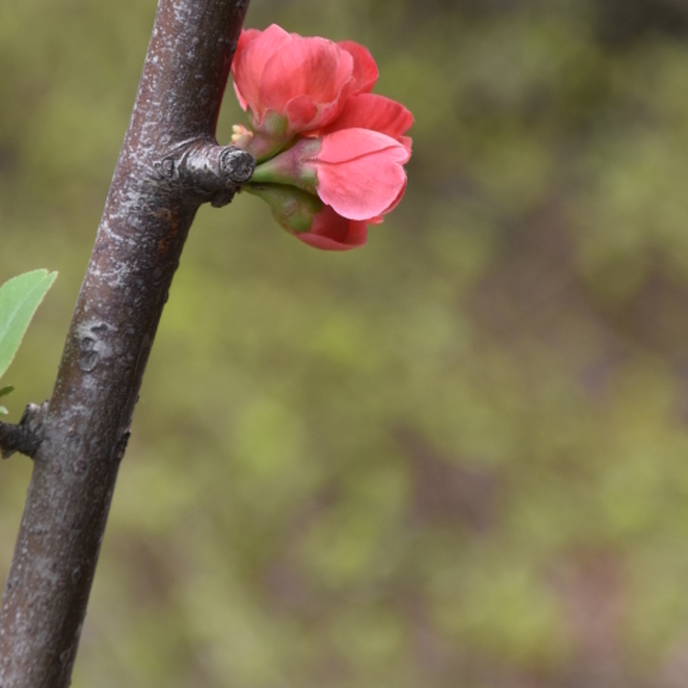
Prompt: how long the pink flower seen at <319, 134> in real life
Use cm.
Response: 3.9 centimetres.

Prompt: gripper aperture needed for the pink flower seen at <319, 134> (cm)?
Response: 2.8 centimetres.

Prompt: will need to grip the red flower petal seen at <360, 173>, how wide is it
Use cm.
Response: 1.5 centimetres.

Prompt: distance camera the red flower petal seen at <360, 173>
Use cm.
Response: 27.2 centimetres.

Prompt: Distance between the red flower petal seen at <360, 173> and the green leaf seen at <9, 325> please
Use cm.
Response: 6.3 centimetres.

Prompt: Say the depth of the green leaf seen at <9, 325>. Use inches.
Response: 10.9 inches.

